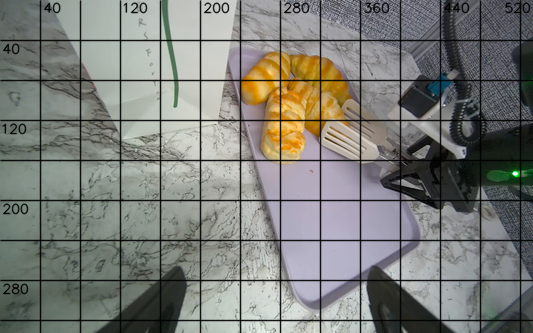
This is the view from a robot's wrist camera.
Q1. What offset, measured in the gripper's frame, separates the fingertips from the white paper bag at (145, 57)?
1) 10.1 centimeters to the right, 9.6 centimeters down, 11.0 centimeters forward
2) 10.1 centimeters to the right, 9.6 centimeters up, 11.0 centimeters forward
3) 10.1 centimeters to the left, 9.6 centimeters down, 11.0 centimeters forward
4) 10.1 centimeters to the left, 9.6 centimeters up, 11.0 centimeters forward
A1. 4

